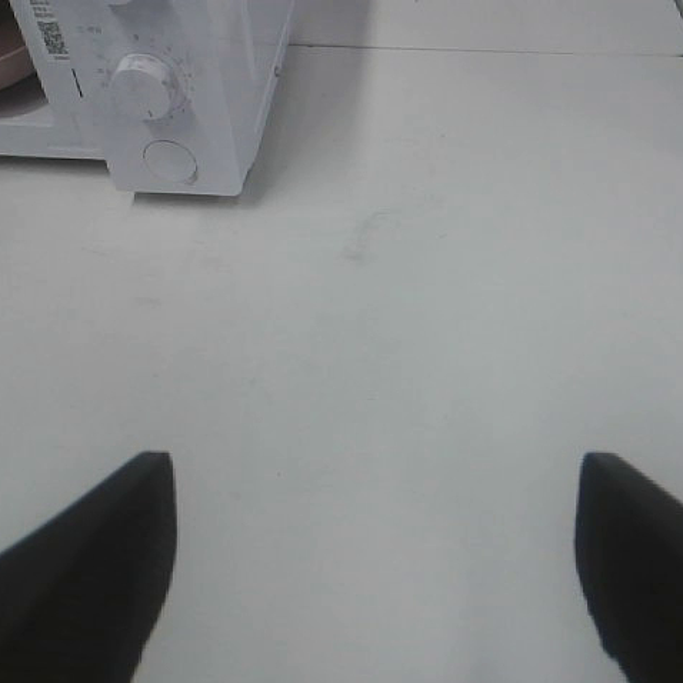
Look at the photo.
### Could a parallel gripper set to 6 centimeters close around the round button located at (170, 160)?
Yes.

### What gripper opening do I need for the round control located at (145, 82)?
4.0 centimeters.

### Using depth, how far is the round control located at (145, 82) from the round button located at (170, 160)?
7.2 centimeters.

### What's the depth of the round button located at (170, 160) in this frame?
49.9 centimeters.

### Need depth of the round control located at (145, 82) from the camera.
43.6 centimeters.

